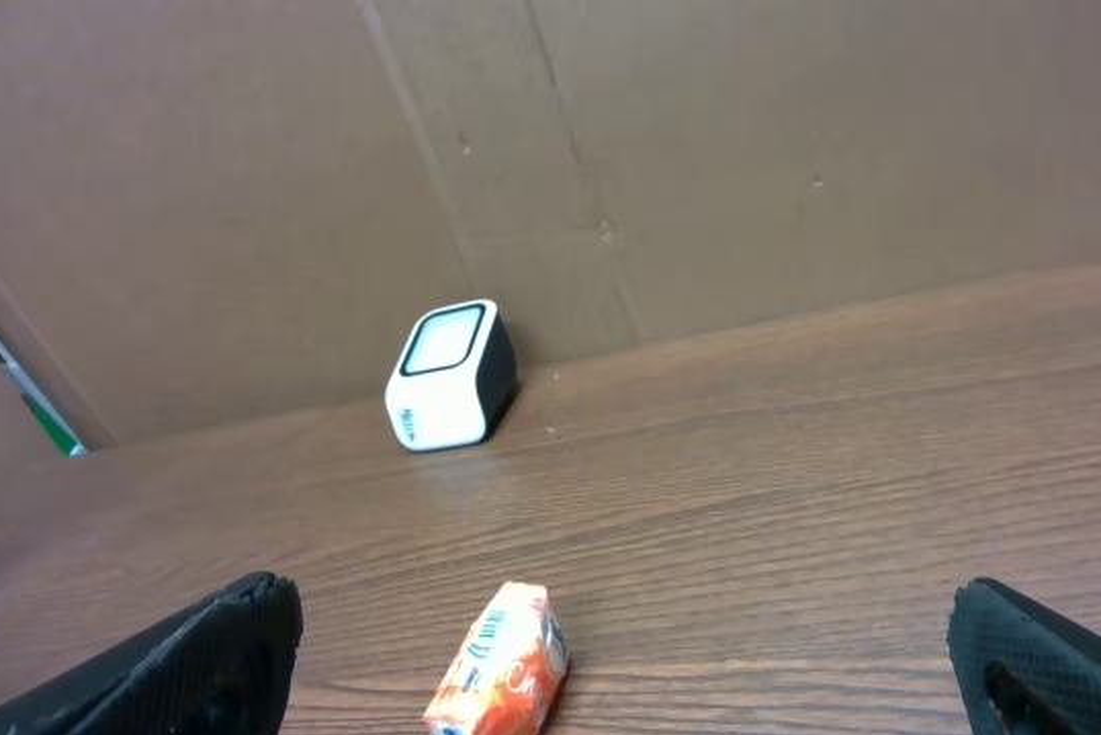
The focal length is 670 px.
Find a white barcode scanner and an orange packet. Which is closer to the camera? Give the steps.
White barcode scanner: pixel (449, 390), depth ~ 55.5 cm
Orange packet: pixel (504, 676), depth ~ 27.9 cm
Depths: 27.9 < 55.5
Closer: orange packet
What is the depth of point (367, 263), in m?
0.683
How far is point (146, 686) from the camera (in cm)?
6.5
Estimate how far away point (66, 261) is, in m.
0.758
